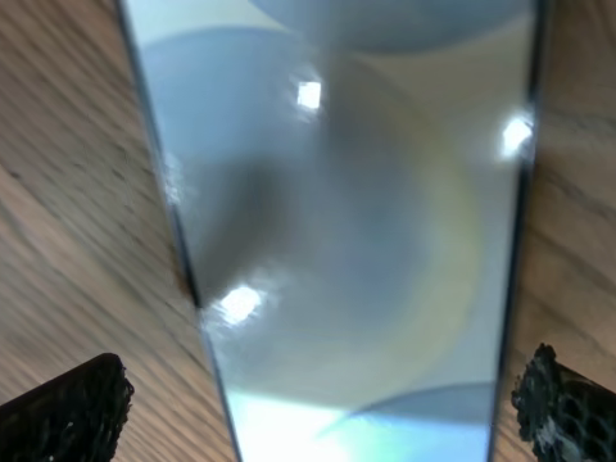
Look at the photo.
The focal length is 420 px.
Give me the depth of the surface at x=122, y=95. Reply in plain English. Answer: The distance between the lens and the surface at x=122, y=95 is 3.6 in.
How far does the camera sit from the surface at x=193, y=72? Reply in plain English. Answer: Looking through the camera, the surface at x=193, y=72 is about 3.2 in away.
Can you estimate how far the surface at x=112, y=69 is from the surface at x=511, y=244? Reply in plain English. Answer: The estimated distance from the surface at x=112, y=69 to the surface at x=511, y=244 is 3.8 in.
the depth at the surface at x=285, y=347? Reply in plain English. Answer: By my estimate, the surface at x=285, y=347 is 4.3 in from the camera.
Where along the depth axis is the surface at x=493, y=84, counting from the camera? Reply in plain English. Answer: The camera is separated from the surface at x=493, y=84 by 3.1 in.
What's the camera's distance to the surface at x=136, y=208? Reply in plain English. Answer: The estimated depth of the surface at x=136, y=208 from the camera is 4.1 in.
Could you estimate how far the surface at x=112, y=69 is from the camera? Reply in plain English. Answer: Measured from the camera, the surface at x=112, y=69 is 3.5 in away.
